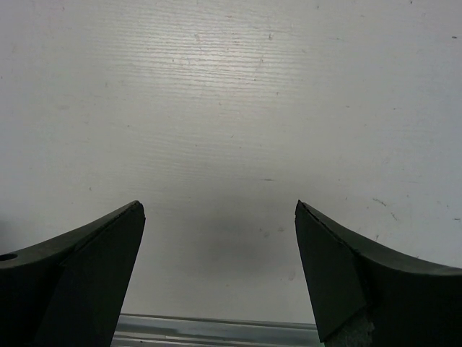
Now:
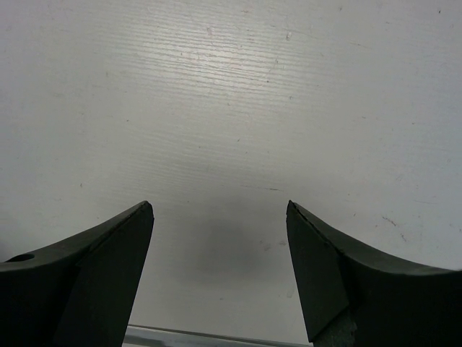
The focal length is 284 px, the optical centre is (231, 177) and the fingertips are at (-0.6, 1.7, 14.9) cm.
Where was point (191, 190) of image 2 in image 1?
[192, 186]
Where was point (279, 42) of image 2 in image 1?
[263, 42]
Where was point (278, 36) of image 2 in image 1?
[261, 37]
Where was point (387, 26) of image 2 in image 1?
[362, 19]
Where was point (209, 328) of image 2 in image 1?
[218, 314]
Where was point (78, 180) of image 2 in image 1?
[87, 184]
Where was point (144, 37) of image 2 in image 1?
[138, 47]
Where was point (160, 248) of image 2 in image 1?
[165, 241]
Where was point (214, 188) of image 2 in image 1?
[212, 182]
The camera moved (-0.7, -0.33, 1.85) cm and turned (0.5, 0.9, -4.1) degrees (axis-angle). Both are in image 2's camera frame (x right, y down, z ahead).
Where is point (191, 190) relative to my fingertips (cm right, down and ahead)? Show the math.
Match in image 1: (192, 186)
Lens distortion: small
Without the rotation = (192, 186) rotated by (-0.5, -0.9, 4.1) degrees = (187, 186)
Disparity in x = 187 − 191 = -4 px, too small to triangulate
Depth ≈ 25.3 cm
Right of the camera = (x − centre x) × depth ÷ focal length = (191 − 231) × 25.3 ÷ 284 = -3.6 cm
Down from the camera = (y − centre y) × depth ÷ focal length = (190 − 177) × 25.3 ÷ 284 = 1.2 cm
Offset = (right, down, depth) − fingertips = (-3.6, 1.2, 25.3) − (-0.6, 1.7, 14.9) = (-3.0, -0.5, 10.4) cm
Would the fingertips close on that exact spot? no
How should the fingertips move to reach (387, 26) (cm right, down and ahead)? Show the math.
Match in image 1: (362, 19)
Lens distortion: small
Without the rotation = (362, 19) rotated by (-0.5, -0.9, 4.1) degrees = (367, 33)
Disparity in x = 367 − 387 = -20 px
Pixels from centre = 367 − 231 = 136 px
Depth = (focal length × move right − pixels from centre × move ahead) ÷ disparity = (284 × (-0.7) − 136 × 1.85) ÷ (-20) = (-198.8 − 251.6) ÷ (-20) = -450.4 ÷ (-20) = 22.5 cm
Right of the camera ≈ 12.5 cm
Down from the camera ≈ -12.1 cm
Offset = (right, down, depth) − fingertips = (12.5, -12.1, 22.5) − (-0.6, 1.7, 14.9) = (13.1, -13.8, 7.6) cm
Would the fingertips close on that exact spot? no
